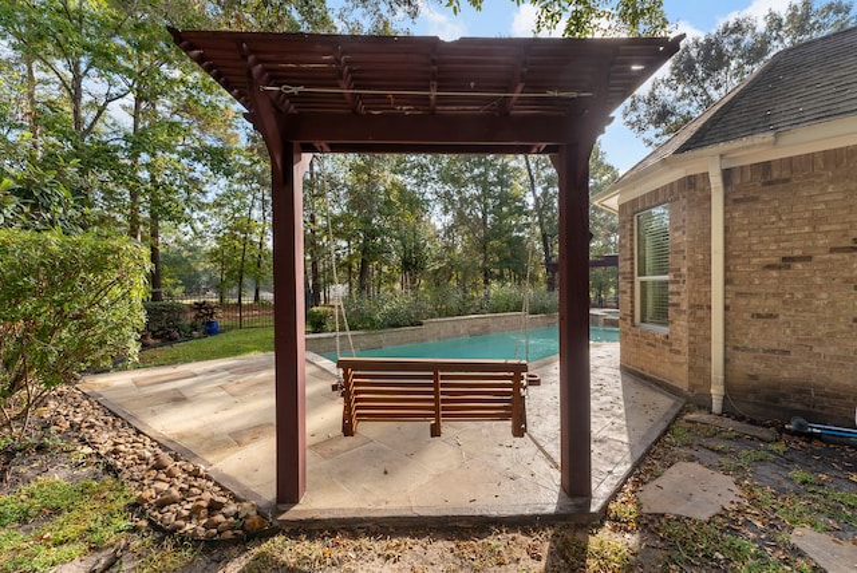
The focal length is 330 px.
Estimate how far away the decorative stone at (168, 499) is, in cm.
242.0
